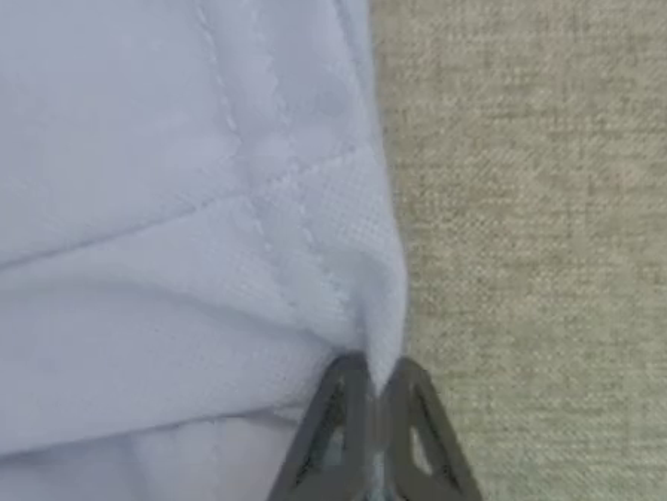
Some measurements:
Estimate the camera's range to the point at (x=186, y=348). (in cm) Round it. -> 10 centimeters
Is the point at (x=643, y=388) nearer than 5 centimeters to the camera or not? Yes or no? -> No
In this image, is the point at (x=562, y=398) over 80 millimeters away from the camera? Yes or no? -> Yes
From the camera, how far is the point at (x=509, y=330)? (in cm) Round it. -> 11 centimeters
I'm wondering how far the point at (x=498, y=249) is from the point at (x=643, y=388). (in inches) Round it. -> 1 inch
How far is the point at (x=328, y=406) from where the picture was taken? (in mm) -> 91 millimeters
